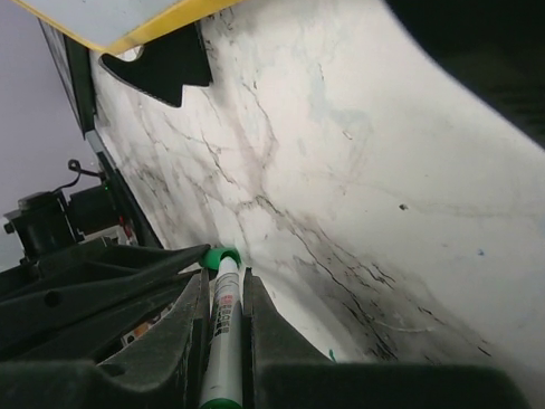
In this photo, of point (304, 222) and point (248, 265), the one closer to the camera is point (304, 222).
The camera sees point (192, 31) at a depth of 0.154 m.
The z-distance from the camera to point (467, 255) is 0.082 m.
